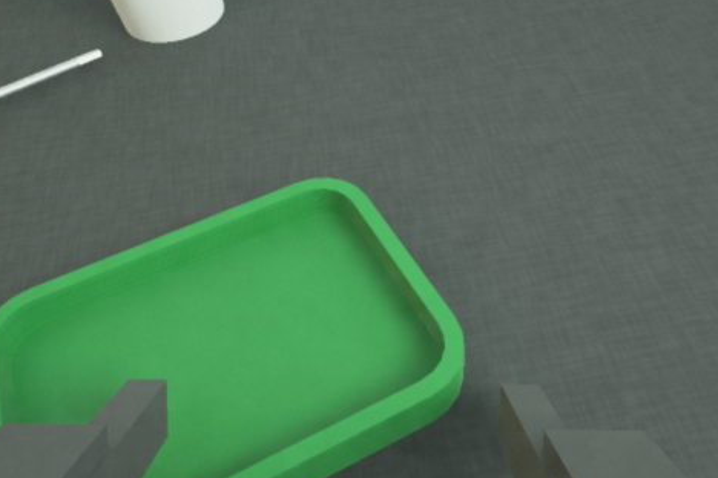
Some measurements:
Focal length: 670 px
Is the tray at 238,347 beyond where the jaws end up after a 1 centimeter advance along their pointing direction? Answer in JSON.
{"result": true}
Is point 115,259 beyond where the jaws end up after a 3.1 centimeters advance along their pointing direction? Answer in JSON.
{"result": true}
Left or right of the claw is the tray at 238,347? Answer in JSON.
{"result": "left"}
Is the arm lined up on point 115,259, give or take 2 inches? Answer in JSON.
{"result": false}
